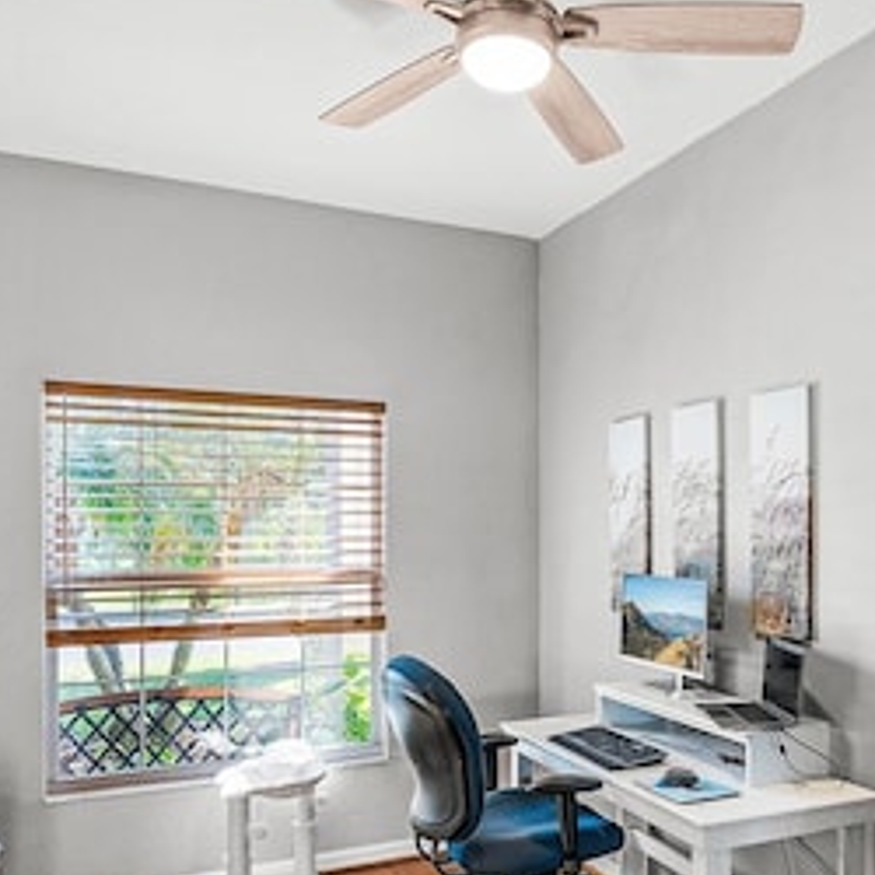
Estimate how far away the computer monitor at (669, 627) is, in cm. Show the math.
Endpoints: (678, 576), (678, 681)
Real size ≈ 34.1 cm
Size in pixels = 681 − 576 = 105 px
Focal length ≈ 940 px
Depth = focal length × real size ÷ size in pixels = 940 × 34.1 ÷ 105 = 305.3 cm
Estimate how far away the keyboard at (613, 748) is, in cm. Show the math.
Endpoints: (549, 740), (664, 761)
Real size ≈ 37.1 cm
Size in pixels = √((664 − 549)² + (761 − 740)²) = 117 px
Depth = focal length × real size ÷ size in pixels = 940 × 37.1 ÷ 117 = 298.1 cm
